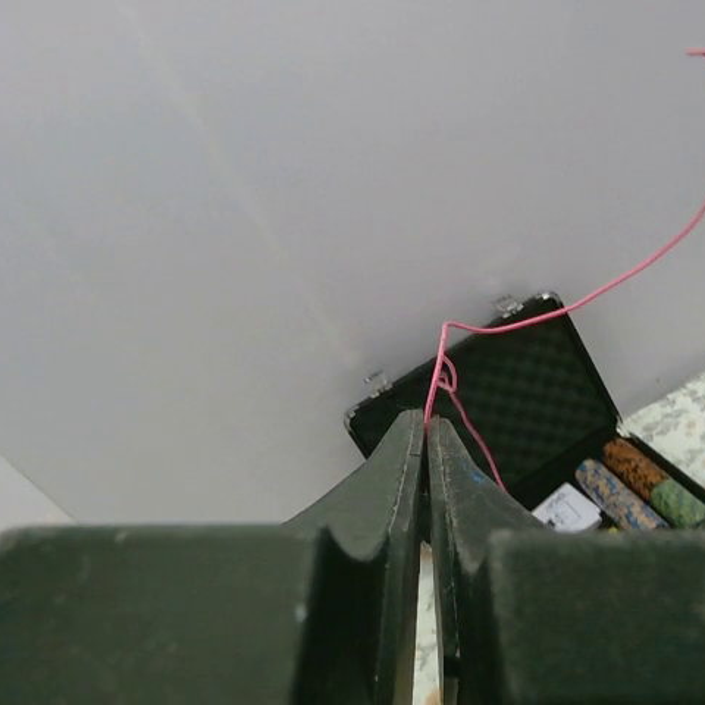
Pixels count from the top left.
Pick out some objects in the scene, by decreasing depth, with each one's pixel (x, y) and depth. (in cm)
- brown cylindrical object: [627, 463]; 68.1 cm
- grey blue cylindrical object: [623, 507]; 63.0 cm

